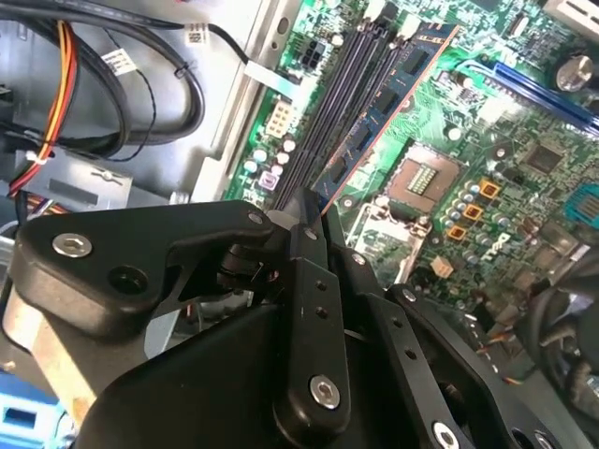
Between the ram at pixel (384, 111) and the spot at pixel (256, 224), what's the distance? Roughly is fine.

About 0.07 m apart.

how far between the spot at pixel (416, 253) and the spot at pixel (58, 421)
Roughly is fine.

Somewhere around 0.22 m.

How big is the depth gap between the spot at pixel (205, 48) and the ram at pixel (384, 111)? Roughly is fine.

Just about 0.08 m.

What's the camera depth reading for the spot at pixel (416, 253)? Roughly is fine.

Around 0.27 m.

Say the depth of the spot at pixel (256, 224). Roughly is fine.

Looks like 0.11 m.

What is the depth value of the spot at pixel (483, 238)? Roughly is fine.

Somewhere near 0.27 m.

